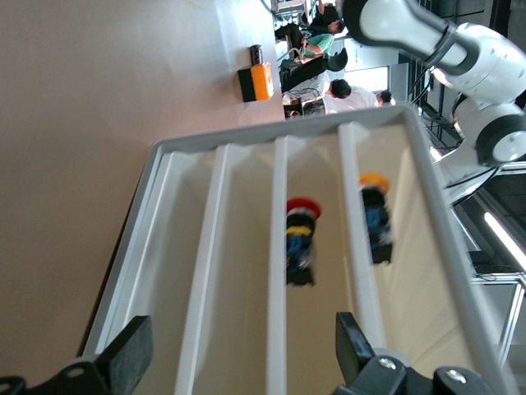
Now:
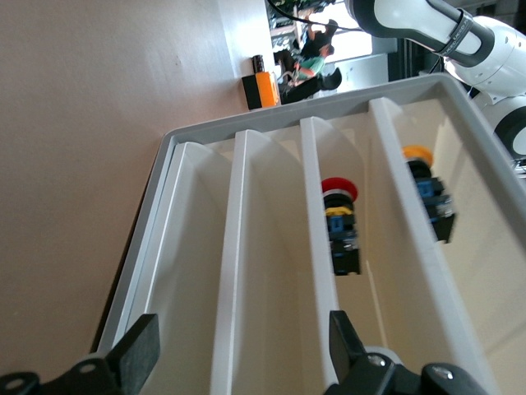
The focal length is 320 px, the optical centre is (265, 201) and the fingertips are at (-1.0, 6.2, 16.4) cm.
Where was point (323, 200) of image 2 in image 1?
[286, 219]
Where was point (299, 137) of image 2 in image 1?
[273, 155]
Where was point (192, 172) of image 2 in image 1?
[178, 179]
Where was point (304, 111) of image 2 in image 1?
[280, 130]
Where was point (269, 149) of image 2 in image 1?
[249, 161]
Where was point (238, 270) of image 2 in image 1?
[208, 278]
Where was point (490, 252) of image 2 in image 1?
[429, 274]
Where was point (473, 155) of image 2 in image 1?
[422, 187]
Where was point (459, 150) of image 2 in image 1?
[414, 179]
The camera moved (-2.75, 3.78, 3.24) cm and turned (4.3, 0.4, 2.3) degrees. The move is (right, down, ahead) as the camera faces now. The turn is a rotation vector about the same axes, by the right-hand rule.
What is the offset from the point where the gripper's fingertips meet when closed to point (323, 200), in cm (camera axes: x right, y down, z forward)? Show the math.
In image 1: (286, 219)
Lens distortion: small
With the camera's turn undone = (286, 219) rotated by (-4.3, -0.4, -2.3) degrees = (285, 242)
Shift in y = 242 - 200 = 42 px
Pixels from centre = 242 - 201 = 41 px
Depth = (focal length · move down - pixels from centre · move ahead) / shift = (320 · 3.78 - 41 · 3.24) / 42 = (1209.6 - 132.84) / 42 = 1076.76 / 42 = 25.6 cm
Right of the camera = (x - centre x) · depth / focal length = (323 - 265) · 25.6 / 320 = 4.6 cm
Down from the camera = (y - centre y) · depth / focal length = (200 - 201) · 25.6 / 320 = -0.1 cm
From the fingertips = (right, down, depth) - fingertips = (4.6, -0.1, 25.6) - (-1.0, 6.2, 16.4) = (5.6, -6.3, 9.2) cm
Would closing now pinch that exact spot? no
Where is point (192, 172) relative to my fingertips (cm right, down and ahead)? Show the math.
In image 1: (178, 179)
Lens distortion: small
With the camera's turn undone = (178, 179) rotated by (-4.3, -0.4, -2.3) degrees = (175, 207)
Shift in y = 207 - 172 = 35 px
Pixels from centre = 207 - 201 = 6 px
Depth = (focal length · move down - pixels from centre · move ahead) / shift = (320 · 3.78 - 6 · 3.24) / 35 = (1209.6 - 19.44) / 35 = 1190.16 / 35 = 34.0 cm
Right of the camera = (x - centre x) · depth / focal length = (192 - 265) · 34.0 / 320 = -7.8 cm
Down from the camera = (y - centre y) · depth / focal length = (172 - 201) · 34.0 / 320 = -3.1 cm
From the fingertips = (right, down, depth) - fingertips = (-7.8, -3.1, 34.0) - (-1.0, 6.2, 16.4) = (-6.8, -9.3, 17.6) cm
Would closing now pinch that exact spot? no
